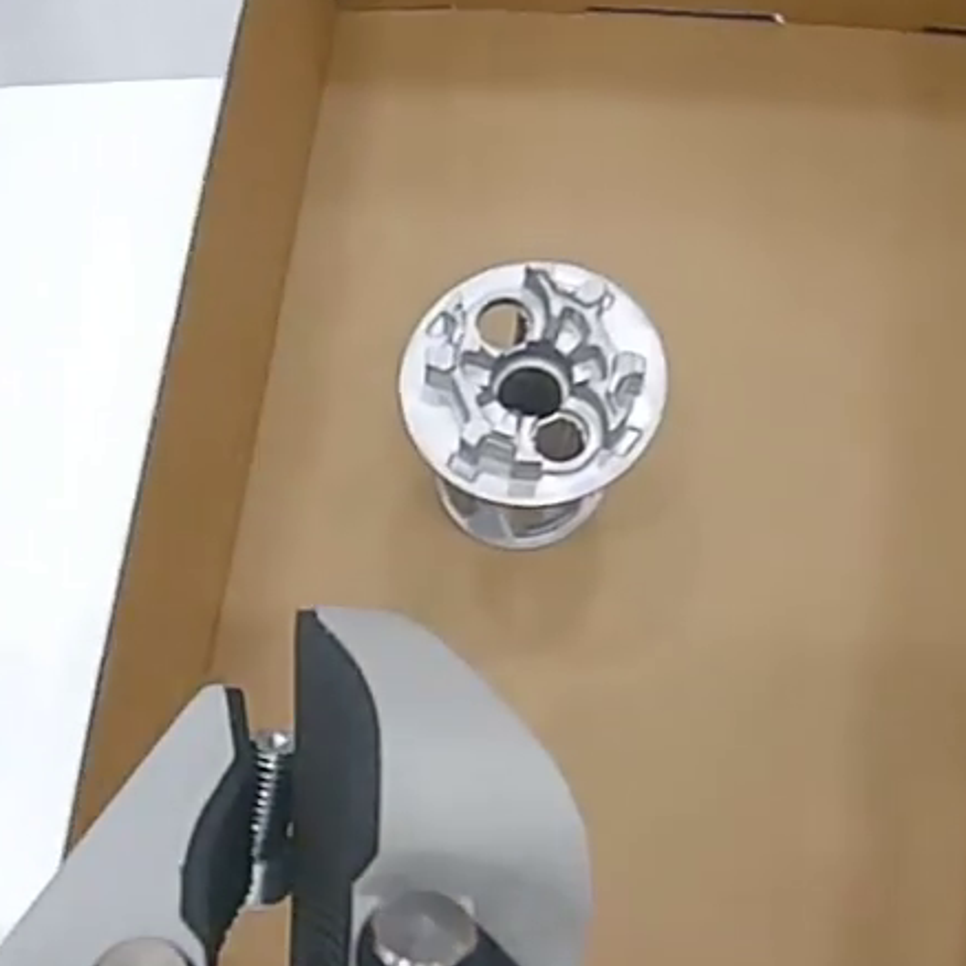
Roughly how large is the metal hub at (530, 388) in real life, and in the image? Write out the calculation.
True size ~ 6.2 cm
Edge pixels: (439, 493), (619, 287)
Size in pixels = sqrt((619 - 439)**2 + (493 - 287)**2) = 274 px
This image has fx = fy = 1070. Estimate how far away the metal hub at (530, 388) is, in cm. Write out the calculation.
Depth = focal length * true size / size in pixels = 1070 * 6.2 / 274 = 24.2 cm
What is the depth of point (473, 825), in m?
0.097
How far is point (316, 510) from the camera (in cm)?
30.6
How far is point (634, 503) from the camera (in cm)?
30.0
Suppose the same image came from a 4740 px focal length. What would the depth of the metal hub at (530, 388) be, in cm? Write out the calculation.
Depth = focal length * true size / size in pixels = 4740 * 6.2 / 274 = 107.3 cm
